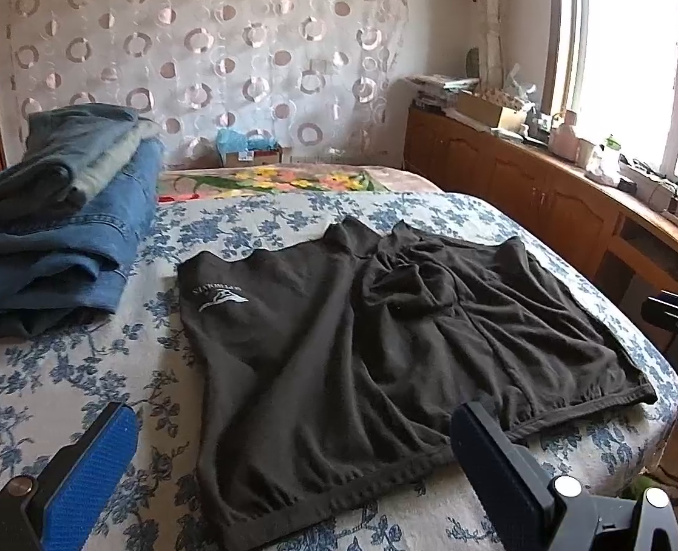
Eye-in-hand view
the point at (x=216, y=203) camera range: 44.7 centimeters
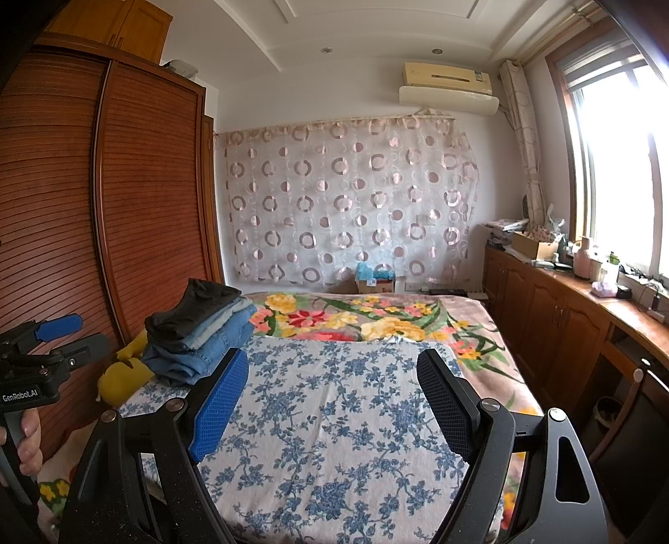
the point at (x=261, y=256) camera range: 228.3 centimeters
